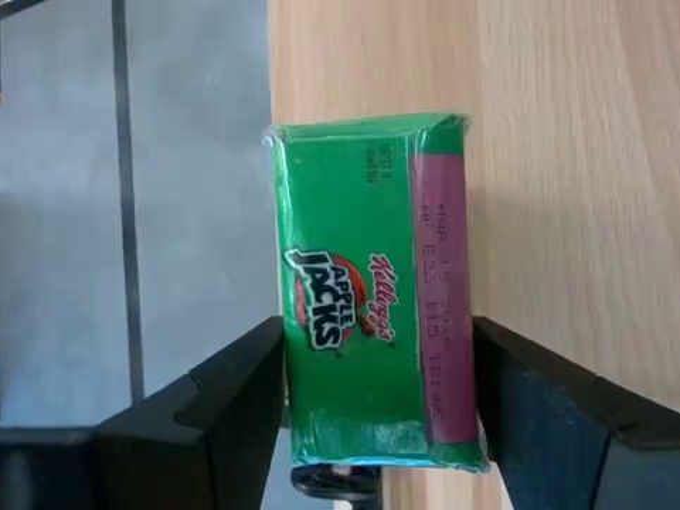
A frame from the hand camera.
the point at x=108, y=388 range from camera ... 1.82 m
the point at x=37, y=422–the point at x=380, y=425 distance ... 2.48 m
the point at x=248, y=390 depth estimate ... 0.07 m
